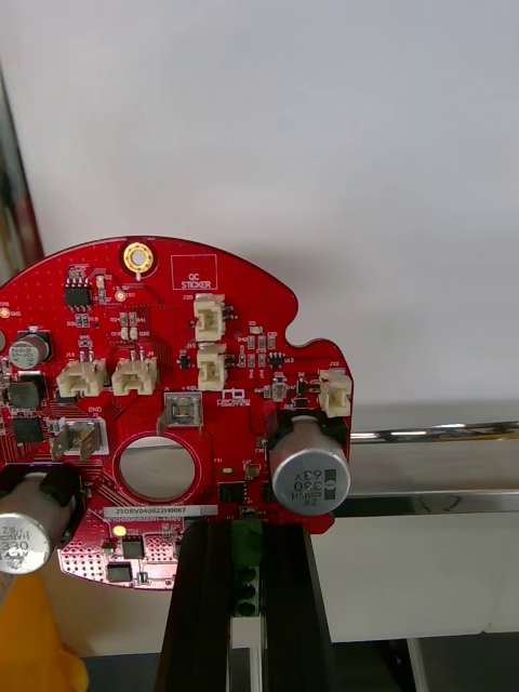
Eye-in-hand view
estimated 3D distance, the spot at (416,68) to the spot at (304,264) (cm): 6.8
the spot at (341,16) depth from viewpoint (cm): 12.2
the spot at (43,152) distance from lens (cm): 13.3
